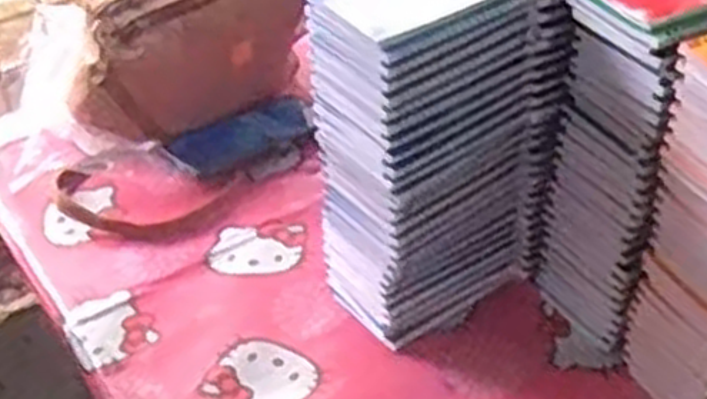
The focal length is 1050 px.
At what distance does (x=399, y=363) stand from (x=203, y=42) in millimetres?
365

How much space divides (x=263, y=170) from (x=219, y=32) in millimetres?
137

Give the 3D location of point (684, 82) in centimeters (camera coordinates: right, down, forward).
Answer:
(20.5, -7.2, 64.1)

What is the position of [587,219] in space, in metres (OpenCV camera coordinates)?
(0.179, 0.015, 0.799)

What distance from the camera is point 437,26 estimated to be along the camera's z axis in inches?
26.60

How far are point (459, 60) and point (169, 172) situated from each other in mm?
388

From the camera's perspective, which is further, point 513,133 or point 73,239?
point 73,239

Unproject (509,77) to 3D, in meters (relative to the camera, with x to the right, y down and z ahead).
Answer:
(0.111, -0.087, 0.745)

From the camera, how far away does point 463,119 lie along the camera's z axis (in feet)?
2.42

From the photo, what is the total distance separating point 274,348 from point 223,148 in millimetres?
260

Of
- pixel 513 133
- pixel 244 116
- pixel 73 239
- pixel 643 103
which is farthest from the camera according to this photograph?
pixel 244 116

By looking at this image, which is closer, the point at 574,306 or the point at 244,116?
the point at 574,306

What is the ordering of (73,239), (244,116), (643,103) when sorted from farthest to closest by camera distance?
(244,116) → (73,239) → (643,103)

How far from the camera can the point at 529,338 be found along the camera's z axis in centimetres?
83.2

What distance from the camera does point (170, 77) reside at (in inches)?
38.72

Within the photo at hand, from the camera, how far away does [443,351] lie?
32.56 inches

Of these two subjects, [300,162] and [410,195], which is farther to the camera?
[300,162]

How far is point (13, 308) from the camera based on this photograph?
3.830 feet

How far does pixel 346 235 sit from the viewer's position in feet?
2.66

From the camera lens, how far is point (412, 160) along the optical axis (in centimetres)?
72.8

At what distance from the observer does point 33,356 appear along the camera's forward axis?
1.20 meters

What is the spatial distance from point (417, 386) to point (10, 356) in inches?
22.50

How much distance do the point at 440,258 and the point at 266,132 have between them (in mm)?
301
